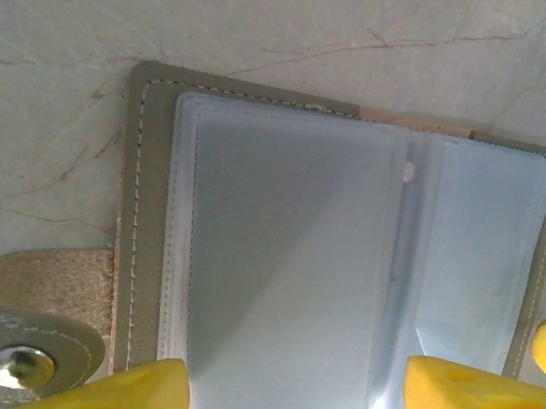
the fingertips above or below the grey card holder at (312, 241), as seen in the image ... below
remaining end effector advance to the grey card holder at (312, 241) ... 24 millimeters
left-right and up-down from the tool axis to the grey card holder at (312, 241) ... 5 millimeters to the right, then 24 millimeters up
